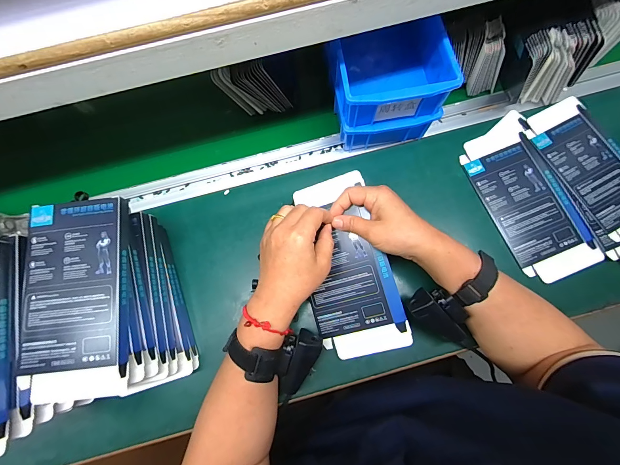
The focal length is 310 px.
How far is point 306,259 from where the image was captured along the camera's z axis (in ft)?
1.07

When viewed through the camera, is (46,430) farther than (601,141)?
No

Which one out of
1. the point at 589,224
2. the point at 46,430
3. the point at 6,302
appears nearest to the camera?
the point at 6,302

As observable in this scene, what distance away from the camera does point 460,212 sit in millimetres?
453

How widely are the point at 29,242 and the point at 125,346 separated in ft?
0.48

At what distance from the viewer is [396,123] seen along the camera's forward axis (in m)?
0.41

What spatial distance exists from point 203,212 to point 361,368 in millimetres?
301

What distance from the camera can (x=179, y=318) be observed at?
0.39 meters

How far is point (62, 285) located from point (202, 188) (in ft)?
0.69

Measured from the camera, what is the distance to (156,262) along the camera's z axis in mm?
383

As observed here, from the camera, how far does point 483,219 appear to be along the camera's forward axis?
1.464ft

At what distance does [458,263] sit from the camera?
34.7 cm

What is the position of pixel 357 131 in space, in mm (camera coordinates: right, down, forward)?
(64, -134, 416)

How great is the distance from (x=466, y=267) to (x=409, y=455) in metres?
0.19

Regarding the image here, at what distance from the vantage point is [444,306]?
35.3 centimetres

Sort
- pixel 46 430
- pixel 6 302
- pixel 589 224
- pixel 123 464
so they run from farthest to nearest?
pixel 123 464, pixel 589 224, pixel 46 430, pixel 6 302

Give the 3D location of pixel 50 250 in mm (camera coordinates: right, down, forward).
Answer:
(-262, 18, 315)

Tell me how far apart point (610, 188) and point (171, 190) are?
635 mm

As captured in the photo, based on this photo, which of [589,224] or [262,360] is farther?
[589,224]

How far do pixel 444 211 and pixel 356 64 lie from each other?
0.24 metres

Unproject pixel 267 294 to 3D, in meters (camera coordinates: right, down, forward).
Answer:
(-0.045, 0.066, 0.330)

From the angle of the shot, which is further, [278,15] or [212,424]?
[212,424]

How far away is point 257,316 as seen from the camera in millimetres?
326
